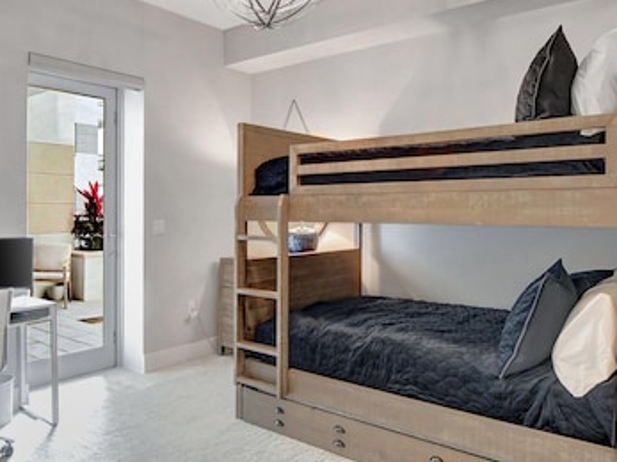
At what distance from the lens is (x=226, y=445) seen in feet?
9.81

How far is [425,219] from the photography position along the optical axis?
8.76ft

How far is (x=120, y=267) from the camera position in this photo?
14.0 feet

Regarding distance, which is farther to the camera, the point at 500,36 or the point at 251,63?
the point at 251,63

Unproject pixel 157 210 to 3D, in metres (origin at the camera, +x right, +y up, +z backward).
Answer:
(-1.18, 0.16, -4.24)

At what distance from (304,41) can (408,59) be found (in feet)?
2.56

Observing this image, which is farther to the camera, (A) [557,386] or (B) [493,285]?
(B) [493,285]

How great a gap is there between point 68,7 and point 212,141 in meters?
1.55

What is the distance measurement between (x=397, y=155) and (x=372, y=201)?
26cm

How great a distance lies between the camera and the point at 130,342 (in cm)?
426

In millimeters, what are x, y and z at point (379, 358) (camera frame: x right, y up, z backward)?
(337, -616, -2815)

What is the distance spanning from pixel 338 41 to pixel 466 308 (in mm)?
2095

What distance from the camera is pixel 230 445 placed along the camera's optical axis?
2.99 metres

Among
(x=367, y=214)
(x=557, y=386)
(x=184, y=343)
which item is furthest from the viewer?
(x=184, y=343)

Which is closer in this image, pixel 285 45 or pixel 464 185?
pixel 464 185

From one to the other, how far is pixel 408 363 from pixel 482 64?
2.21m

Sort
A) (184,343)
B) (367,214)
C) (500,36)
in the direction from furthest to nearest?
1. (184,343)
2. (500,36)
3. (367,214)

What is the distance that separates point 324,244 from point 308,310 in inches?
40.8

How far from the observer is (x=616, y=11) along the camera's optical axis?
3.37 meters

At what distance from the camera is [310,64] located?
15.4 feet

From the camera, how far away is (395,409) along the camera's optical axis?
2.73 m

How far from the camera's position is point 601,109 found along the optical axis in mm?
2244

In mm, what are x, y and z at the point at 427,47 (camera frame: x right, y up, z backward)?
(852, 1342, -4090)
